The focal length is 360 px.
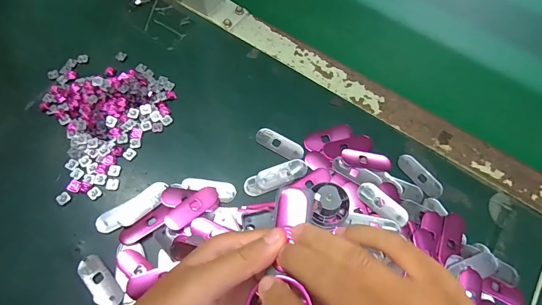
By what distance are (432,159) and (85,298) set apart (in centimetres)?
33.1

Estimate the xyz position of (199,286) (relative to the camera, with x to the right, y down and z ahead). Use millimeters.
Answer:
(-37, 71, 191)

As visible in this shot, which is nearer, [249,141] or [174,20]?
[249,141]

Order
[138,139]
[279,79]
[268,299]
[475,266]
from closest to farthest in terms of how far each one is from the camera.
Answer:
1. [268,299]
2. [475,266]
3. [138,139]
4. [279,79]

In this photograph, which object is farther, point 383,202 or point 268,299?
point 383,202

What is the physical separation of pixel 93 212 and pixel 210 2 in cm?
26.1

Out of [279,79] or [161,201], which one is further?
[279,79]

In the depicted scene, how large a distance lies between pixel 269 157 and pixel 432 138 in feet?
0.555

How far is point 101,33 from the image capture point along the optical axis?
16.21 inches

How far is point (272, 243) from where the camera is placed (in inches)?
8.12

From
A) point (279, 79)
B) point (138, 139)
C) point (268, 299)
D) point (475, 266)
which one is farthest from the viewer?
point (279, 79)

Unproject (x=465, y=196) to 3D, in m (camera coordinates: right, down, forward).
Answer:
(0.184, 0.042, 0.335)

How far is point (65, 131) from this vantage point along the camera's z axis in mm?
348

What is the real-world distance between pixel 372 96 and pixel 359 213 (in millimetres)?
134

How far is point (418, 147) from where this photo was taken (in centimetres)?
35.5

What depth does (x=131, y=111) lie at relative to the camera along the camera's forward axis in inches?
13.95

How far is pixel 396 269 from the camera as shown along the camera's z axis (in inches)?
6.60

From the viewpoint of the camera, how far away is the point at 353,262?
6.72 inches

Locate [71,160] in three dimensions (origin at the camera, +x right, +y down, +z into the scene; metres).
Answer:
(-0.183, 0.007, 0.333)

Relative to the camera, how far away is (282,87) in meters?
0.380

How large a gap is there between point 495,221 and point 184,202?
0.286 metres

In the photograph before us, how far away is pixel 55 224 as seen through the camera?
313 millimetres

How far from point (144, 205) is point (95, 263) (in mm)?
58
